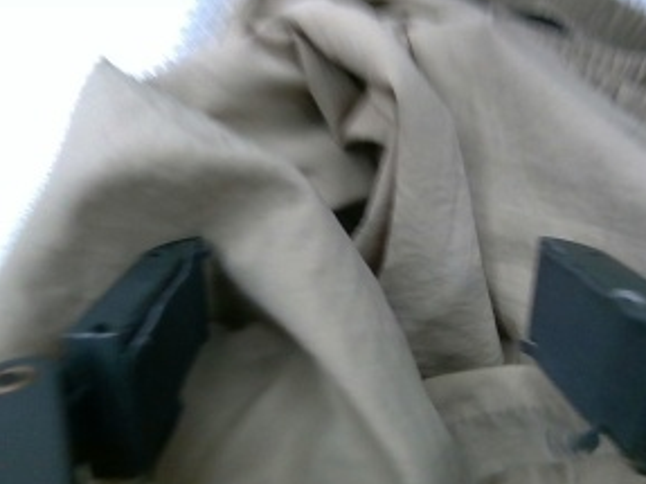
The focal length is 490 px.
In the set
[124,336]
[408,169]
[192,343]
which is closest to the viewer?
[124,336]

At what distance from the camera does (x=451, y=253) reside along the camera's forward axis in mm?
131

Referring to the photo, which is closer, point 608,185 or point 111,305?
point 111,305

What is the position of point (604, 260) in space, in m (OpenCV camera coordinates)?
(0.052, 0.003, 0.089)

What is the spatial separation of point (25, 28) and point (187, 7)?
0.111 meters

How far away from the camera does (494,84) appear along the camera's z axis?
146 millimetres

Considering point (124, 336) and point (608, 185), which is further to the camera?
point (608, 185)

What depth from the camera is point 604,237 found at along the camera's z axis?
14.1cm

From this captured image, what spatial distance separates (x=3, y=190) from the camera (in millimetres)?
265

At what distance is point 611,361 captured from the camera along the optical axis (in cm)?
7.6

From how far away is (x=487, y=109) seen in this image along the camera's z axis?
148mm

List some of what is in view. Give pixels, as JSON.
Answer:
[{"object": "beige garment", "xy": [383, 223]}]

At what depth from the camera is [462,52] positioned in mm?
146

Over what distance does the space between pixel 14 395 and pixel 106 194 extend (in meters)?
0.040

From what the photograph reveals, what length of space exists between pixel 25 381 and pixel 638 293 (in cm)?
9.1

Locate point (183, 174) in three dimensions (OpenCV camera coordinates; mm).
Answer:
(-27, -13, 94)

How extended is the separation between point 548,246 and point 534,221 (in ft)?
0.180

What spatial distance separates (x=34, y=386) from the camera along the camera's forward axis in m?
0.064
